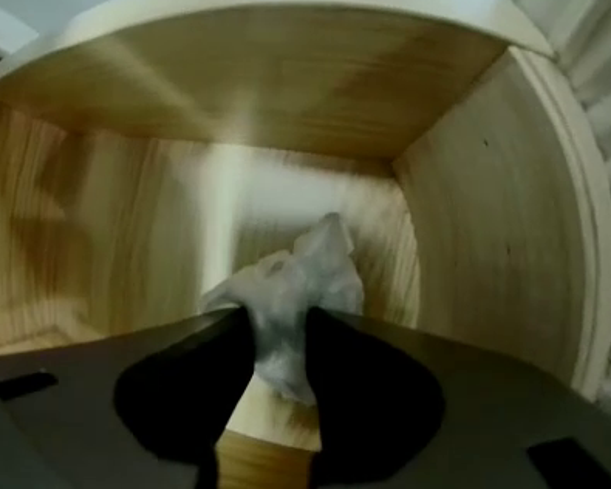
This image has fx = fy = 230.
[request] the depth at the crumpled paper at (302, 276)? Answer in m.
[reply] 0.110 meters
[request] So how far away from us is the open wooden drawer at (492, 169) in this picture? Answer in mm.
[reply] 52 millimeters
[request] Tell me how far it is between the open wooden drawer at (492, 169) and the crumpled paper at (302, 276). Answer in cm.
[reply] 8.4 centimeters
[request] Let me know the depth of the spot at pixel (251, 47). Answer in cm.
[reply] 4.3 centimeters
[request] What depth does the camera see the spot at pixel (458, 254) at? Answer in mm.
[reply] 83 millimeters
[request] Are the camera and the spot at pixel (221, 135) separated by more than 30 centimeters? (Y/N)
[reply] N
